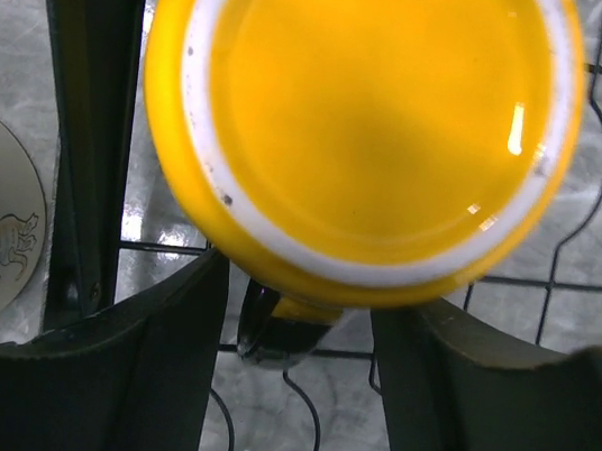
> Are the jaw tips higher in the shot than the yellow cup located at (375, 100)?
No
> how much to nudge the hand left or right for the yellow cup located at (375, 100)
Right 16 mm
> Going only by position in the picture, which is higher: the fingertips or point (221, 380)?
The fingertips
